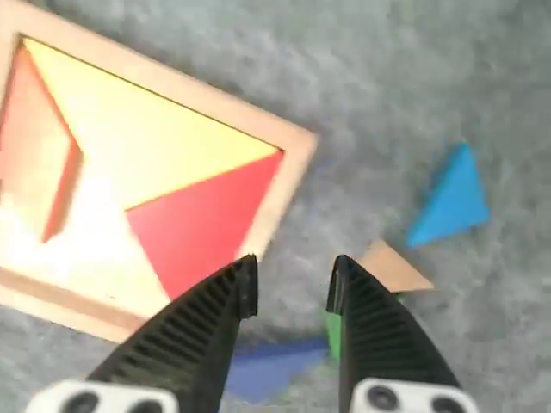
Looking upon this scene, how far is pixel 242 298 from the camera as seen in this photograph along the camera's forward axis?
0.112 meters

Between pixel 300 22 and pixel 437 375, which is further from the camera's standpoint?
pixel 300 22

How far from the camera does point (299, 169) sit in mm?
156

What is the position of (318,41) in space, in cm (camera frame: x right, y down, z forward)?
(1.8, -6.1, 14.9)

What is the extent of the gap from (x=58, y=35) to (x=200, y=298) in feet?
0.355

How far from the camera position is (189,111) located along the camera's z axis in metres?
0.150

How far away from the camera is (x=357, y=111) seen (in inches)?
6.22

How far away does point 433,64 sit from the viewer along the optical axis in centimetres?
15.3

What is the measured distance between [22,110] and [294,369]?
0.530 ft

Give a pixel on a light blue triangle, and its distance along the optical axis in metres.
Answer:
(449, 200), 0.164 metres

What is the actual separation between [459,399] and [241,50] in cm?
13.0

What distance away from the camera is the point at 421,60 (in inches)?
6.00

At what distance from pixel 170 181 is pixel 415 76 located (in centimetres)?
10.6

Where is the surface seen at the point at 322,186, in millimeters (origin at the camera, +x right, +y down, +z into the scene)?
(22, -7, 168)

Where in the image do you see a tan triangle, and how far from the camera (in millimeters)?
(392,269), 178 millimeters

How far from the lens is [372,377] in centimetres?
8.0

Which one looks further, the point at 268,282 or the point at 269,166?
the point at 268,282

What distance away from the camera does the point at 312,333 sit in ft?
0.634

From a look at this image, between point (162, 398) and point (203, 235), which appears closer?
point (162, 398)
